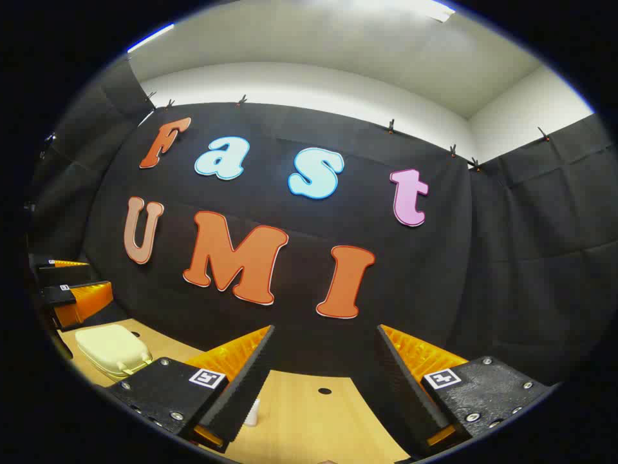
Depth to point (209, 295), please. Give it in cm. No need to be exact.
68 cm
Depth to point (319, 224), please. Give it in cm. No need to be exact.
75 cm
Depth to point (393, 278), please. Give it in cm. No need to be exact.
74 cm
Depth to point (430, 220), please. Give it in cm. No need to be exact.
81 cm
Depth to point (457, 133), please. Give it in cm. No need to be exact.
123 cm
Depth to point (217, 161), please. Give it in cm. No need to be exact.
79 cm
